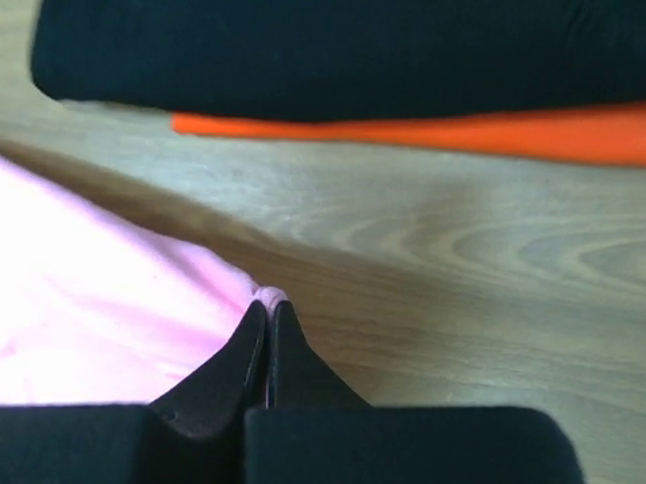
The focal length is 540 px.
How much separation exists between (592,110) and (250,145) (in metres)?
0.14

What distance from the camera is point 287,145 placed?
246 millimetres

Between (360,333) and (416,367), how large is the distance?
2.9cm

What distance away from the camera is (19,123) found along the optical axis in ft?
0.91

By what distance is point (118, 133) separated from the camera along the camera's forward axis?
10.43 inches

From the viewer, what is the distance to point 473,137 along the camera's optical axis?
0.21 meters

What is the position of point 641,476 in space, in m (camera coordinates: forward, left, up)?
(0.220, -0.128, -0.094)

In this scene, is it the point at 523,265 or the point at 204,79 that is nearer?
the point at 204,79

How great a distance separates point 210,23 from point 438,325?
15.5cm

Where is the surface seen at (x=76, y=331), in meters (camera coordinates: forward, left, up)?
(0.251, 0.120, -0.043)

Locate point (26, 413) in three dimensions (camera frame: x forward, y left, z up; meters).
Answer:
(0.033, 0.019, -0.011)

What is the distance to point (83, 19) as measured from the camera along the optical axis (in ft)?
0.74

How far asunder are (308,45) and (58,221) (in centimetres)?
14.0

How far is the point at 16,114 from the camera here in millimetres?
278

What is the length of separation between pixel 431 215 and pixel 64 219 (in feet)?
0.54

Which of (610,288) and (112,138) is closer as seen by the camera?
(610,288)

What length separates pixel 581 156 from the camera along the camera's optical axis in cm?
20.6

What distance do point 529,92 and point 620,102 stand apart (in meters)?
0.03

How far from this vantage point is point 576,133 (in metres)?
0.20

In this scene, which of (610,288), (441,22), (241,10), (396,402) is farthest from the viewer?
(396,402)

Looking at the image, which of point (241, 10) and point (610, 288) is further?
point (610, 288)

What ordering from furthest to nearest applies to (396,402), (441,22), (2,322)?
(2,322) > (396,402) > (441,22)

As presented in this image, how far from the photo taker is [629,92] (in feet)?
0.58
